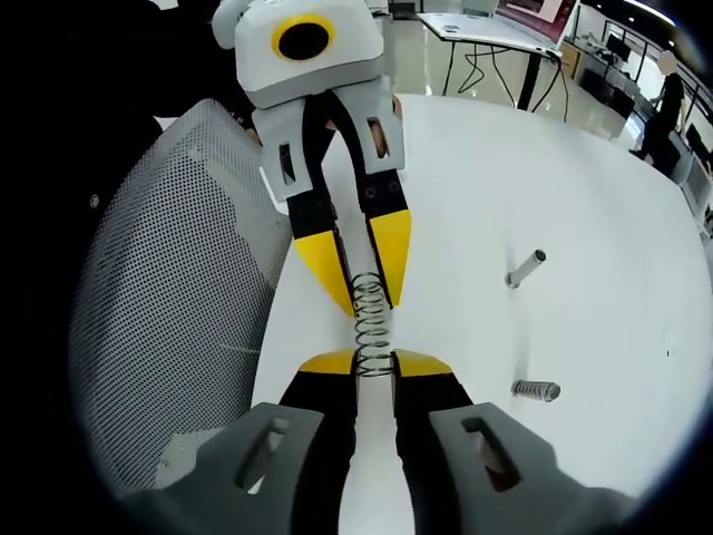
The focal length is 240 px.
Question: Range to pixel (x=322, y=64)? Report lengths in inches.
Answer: The camera is 3.4 in from pixel (x=322, y=64).

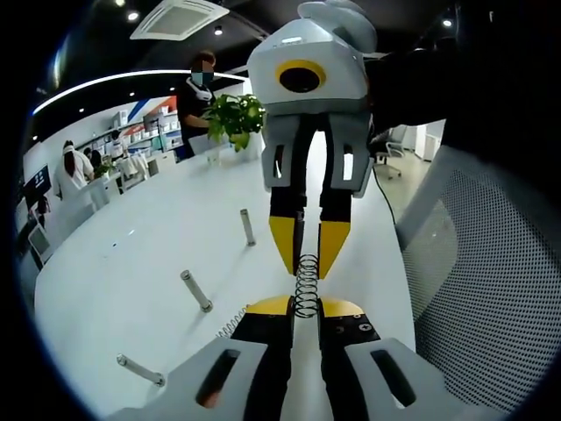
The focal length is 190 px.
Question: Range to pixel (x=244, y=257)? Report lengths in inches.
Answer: The camera is 10.0 in from pixel (x=244, y=257).

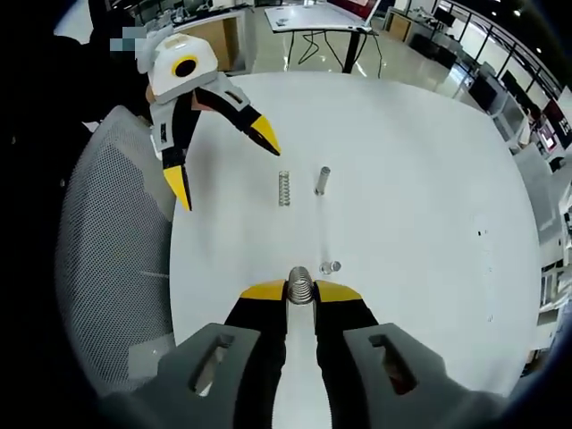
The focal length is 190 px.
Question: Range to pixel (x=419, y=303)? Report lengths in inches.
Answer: The camera is 8.5 in from pixel (x=419, y=303).

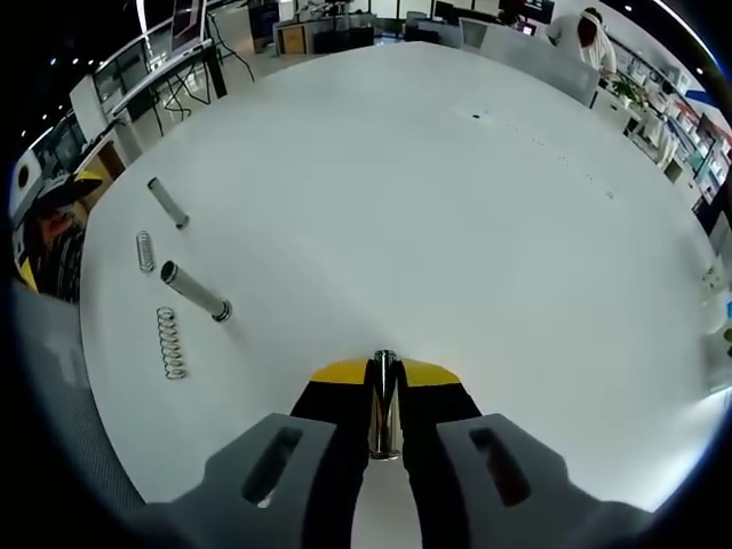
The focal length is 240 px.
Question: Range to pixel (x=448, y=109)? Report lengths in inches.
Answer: The camera is 12.9 in from pixel (x=448, y=109).

